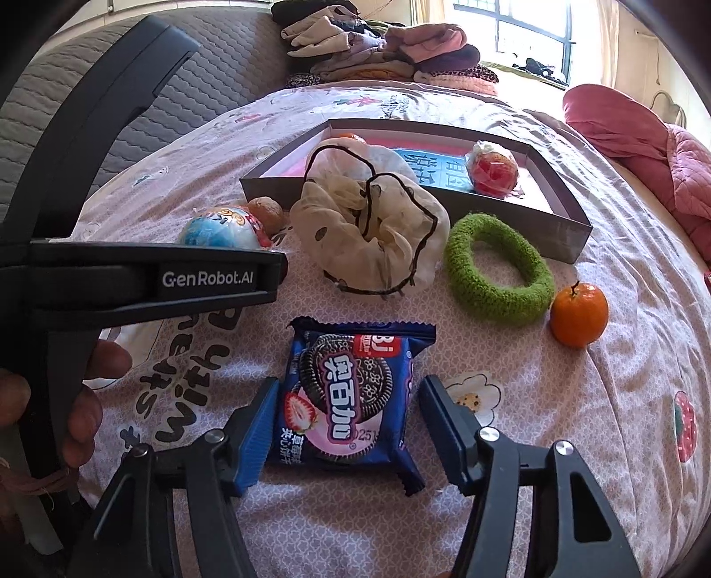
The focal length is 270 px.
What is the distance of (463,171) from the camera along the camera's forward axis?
0.843 feet

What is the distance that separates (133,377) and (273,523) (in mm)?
124

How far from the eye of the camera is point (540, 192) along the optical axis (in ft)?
0.746

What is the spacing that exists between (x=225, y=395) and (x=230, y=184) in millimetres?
254

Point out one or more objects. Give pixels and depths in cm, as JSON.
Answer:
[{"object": "blue cookie packet", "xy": [350, 395], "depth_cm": 10.0}]

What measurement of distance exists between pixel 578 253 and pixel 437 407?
0.610 ft

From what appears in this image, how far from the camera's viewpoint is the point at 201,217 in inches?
4.69

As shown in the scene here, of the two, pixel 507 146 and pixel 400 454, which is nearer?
pixel 400 454

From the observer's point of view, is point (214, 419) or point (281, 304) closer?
point (214, 419)

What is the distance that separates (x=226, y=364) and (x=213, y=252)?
0.085 metres

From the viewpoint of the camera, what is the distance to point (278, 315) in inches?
5.76

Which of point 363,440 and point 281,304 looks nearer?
point 363,440

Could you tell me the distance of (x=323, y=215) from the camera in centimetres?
14.2

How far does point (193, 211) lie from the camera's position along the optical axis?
25.0cm

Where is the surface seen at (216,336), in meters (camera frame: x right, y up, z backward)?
(-0.080, -0.015, -0.145)

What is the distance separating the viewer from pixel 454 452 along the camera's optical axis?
7.1 centimetres

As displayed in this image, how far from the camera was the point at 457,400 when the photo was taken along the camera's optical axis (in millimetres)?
112

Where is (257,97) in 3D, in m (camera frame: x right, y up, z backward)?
(-0.401, 0.902, -0.839)
